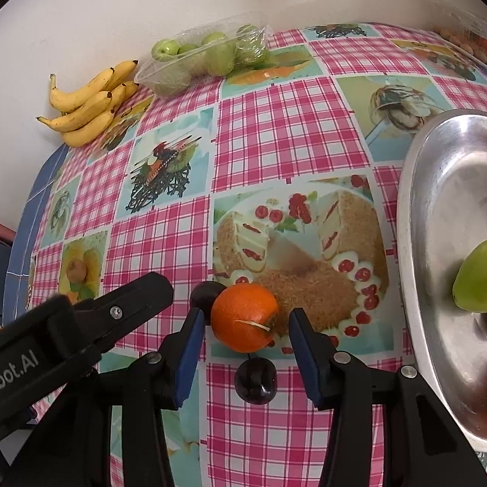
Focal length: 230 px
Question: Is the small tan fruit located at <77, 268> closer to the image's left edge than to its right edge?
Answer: Yes

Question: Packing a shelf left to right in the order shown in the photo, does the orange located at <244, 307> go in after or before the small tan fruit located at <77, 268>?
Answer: After

